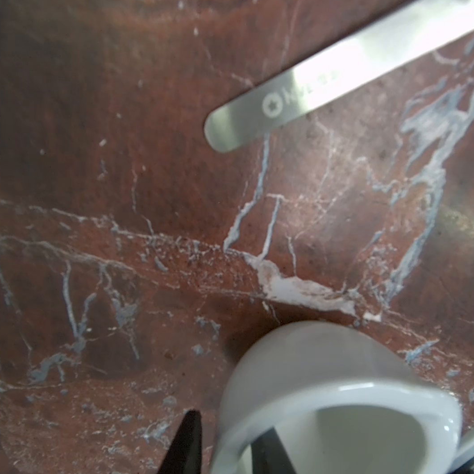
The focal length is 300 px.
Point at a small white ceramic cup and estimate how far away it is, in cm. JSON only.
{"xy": [367, 426], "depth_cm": 10.5}
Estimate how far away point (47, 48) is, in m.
0.07
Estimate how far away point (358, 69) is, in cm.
6.9
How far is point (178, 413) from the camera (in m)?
0.13
